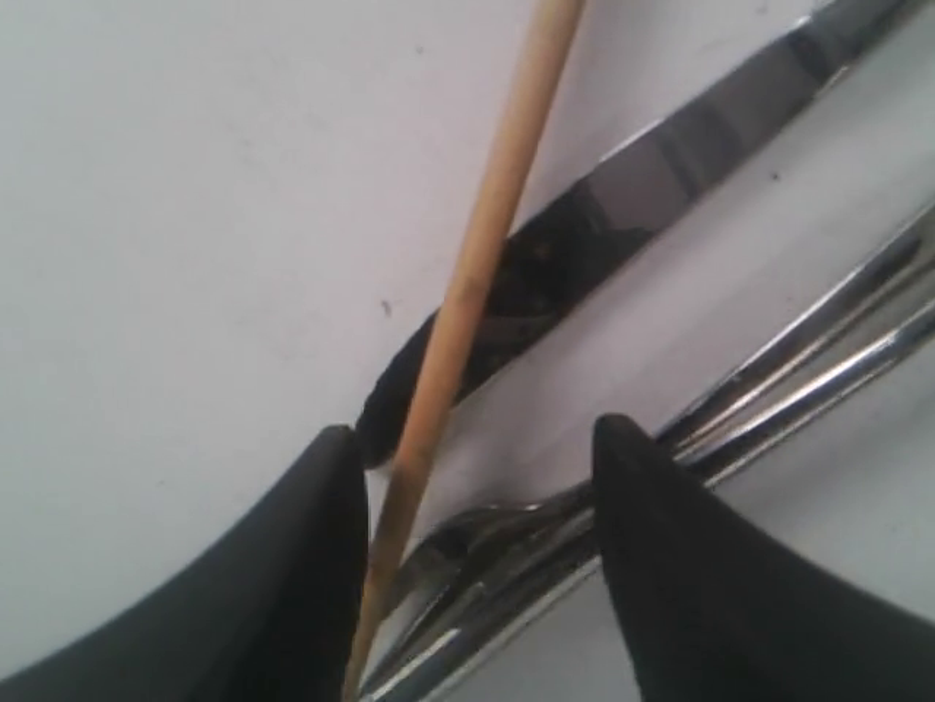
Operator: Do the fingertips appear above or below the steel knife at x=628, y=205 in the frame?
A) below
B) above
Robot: A
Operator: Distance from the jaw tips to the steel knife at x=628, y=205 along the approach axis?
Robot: 19 mm.
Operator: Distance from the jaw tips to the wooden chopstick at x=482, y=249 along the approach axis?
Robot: 8 mm.
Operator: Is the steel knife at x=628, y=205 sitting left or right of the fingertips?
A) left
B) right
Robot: B
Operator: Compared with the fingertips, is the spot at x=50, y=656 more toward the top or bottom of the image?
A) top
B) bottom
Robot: B
